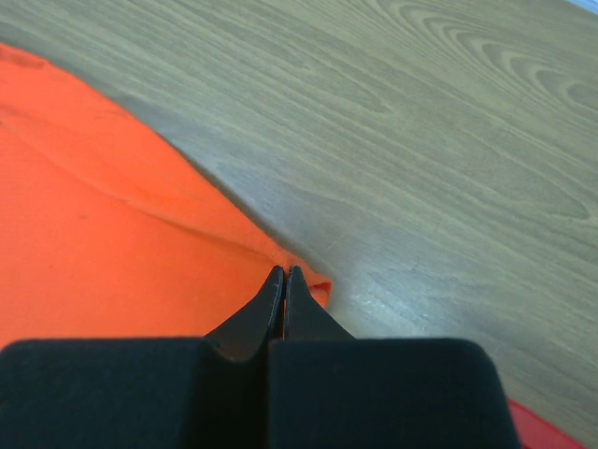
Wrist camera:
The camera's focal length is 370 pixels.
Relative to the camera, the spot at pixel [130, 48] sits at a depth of 28.4 centimeters.
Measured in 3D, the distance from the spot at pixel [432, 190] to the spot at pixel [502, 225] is 5.2 centimeters.
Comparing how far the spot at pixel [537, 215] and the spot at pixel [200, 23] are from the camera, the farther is the spot at pixel [200, 23].
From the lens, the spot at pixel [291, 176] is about 26.0 centimeters away.
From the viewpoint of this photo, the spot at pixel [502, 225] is 24.4 centimeters away.
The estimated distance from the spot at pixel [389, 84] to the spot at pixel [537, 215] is 13.6 centimeters.
